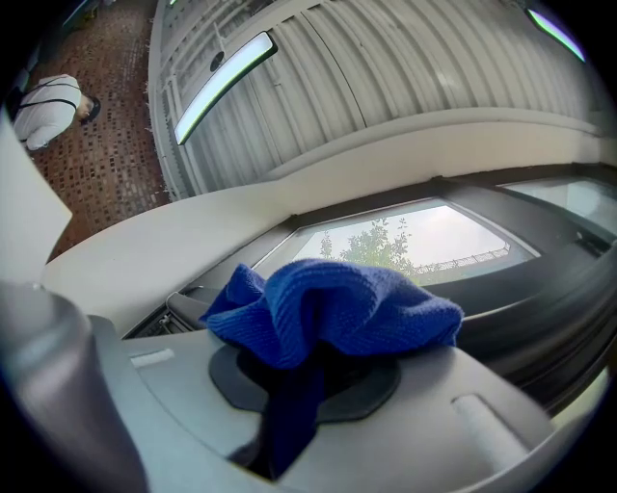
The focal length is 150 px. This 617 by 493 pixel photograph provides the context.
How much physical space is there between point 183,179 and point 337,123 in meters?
1.82

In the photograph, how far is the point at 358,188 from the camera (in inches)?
31.96

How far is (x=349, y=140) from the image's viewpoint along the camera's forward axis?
763 millimetres

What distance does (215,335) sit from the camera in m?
0.06

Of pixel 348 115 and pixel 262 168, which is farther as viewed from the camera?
pixel 262 168

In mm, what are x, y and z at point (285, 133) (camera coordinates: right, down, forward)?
(-194, -922, 1032)

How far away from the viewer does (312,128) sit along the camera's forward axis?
95.4 centimetres

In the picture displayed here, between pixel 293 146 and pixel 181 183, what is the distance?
149.5cm

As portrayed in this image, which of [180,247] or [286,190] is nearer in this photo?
[180,247]

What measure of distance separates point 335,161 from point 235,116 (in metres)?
1.19

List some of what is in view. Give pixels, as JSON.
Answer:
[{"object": "bunched cloth", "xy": [332, 309]}]

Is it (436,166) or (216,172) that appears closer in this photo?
(436,166)

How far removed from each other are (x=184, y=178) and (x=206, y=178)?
0.28 metres

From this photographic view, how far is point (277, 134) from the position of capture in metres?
1.05

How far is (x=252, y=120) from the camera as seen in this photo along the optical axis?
1050 millimetres

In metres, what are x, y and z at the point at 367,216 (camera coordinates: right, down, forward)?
(0.345, -0.164, 0.815)

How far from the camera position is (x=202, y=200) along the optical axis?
1.597 feet

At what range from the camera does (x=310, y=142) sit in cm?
100.8
